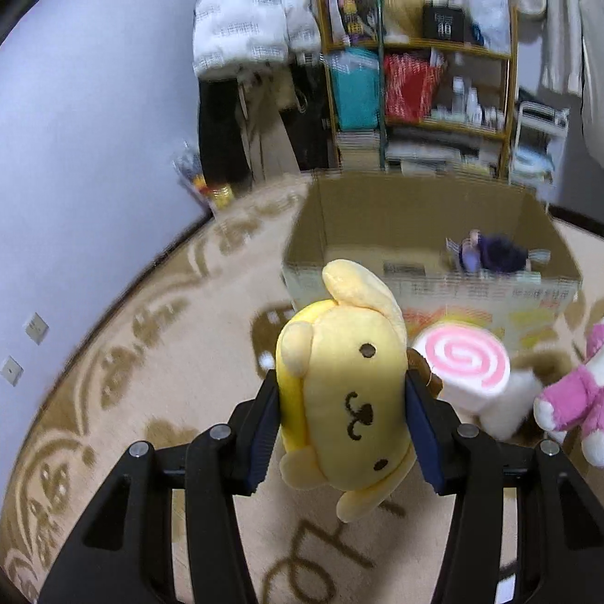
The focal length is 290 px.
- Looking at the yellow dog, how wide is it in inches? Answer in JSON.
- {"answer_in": 1.9}
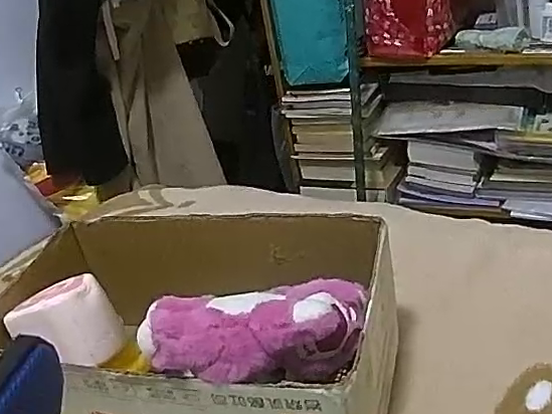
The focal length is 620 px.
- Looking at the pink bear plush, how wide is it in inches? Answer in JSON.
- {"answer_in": 1.8}
